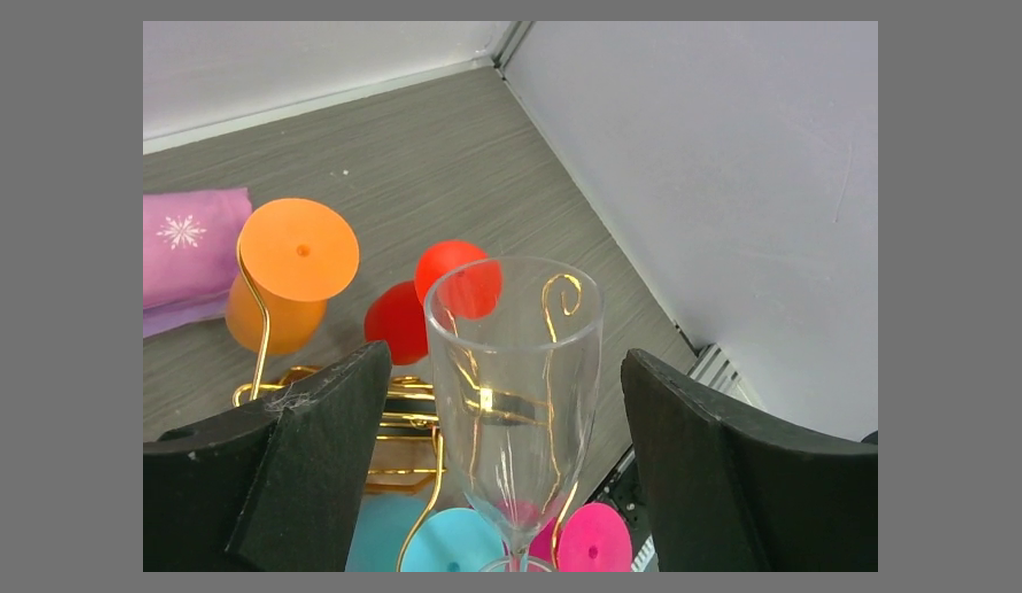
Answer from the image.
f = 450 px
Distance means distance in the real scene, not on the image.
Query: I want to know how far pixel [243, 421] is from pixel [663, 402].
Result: 90 millimetres.
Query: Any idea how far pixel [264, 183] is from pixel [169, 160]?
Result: 103 millimetres.
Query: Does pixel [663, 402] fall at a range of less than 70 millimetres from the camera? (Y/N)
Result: N.
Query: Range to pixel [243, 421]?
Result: 79 millimetres.
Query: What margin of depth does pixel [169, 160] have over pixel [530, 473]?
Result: 390 millimetres.
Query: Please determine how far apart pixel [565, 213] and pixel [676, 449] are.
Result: 760 millimetres.
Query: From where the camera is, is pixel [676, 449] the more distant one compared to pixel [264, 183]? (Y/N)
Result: N.
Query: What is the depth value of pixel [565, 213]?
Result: 834 millimetres.
